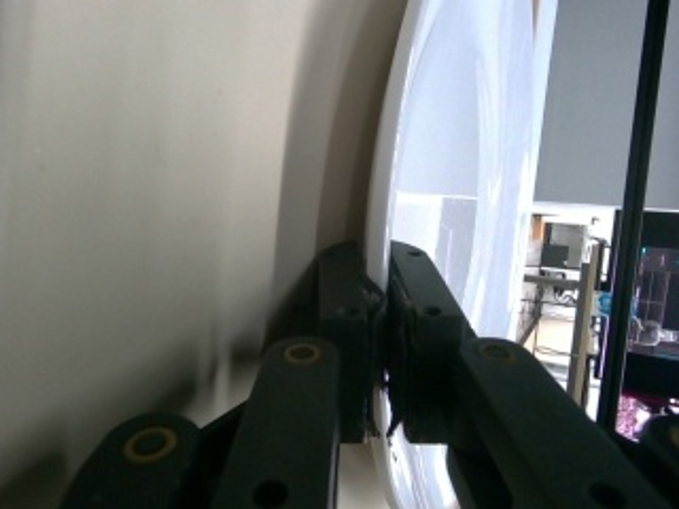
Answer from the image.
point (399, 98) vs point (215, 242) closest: point (215, 242)
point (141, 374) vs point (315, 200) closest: point (141, 374)
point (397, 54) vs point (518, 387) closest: point (518, 387)
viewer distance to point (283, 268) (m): 0.089
